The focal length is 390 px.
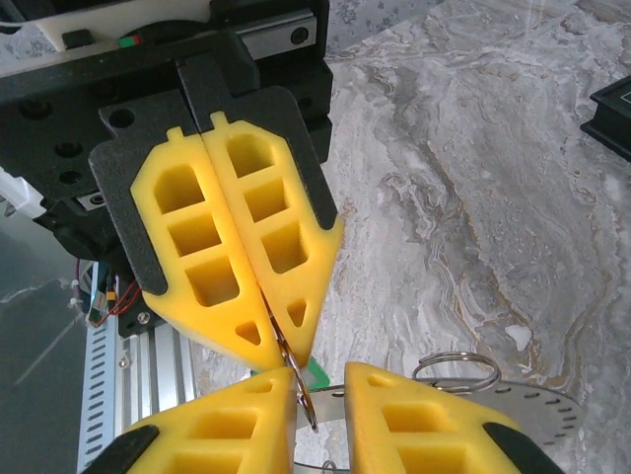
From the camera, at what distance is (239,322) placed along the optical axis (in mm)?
91

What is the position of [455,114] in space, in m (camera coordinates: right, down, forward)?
(0.174, -0.154, 0.480)

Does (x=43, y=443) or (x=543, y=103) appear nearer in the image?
(x=43, y=443)

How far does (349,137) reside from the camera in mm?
513

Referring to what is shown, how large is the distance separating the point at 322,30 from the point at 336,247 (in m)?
0.076

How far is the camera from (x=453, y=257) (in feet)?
1.227

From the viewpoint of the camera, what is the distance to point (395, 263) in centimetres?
38.9

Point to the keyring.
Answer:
(307,410)

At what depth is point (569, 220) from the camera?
0.360 m

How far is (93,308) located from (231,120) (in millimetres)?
448

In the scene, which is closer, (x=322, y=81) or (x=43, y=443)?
(x=322, y=81)

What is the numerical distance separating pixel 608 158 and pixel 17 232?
0.816 m

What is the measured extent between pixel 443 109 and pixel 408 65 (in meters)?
0.118

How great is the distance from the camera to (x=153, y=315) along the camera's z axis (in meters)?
0.434

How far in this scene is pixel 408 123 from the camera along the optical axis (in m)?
0.495

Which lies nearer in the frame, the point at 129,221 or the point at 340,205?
the point at 129,221

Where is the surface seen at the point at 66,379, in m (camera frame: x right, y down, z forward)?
(-0.281, 0.160, 0.428)

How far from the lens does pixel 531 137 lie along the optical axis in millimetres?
426
